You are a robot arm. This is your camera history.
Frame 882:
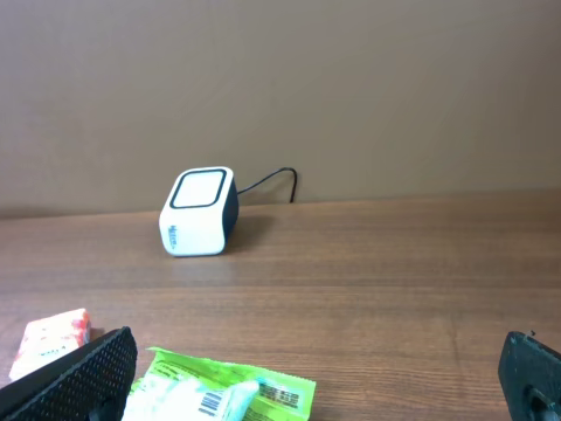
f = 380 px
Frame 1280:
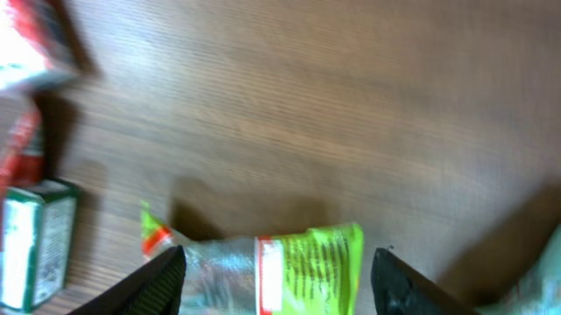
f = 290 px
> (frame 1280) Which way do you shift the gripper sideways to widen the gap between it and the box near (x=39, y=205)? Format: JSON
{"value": "right"}
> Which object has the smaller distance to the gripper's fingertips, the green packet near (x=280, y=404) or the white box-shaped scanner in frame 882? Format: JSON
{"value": "green packet"}
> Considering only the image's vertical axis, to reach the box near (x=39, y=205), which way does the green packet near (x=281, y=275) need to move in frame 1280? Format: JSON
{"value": "up"}
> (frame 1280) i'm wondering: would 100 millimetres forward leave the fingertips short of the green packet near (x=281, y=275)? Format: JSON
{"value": false}
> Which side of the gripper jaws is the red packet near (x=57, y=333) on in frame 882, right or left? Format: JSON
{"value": "left"}
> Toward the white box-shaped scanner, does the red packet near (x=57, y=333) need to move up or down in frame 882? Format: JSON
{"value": "up"}
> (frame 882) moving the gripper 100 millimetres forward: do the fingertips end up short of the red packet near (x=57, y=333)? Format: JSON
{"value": true}
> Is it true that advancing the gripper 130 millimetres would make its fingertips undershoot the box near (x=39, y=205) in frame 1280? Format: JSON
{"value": false}
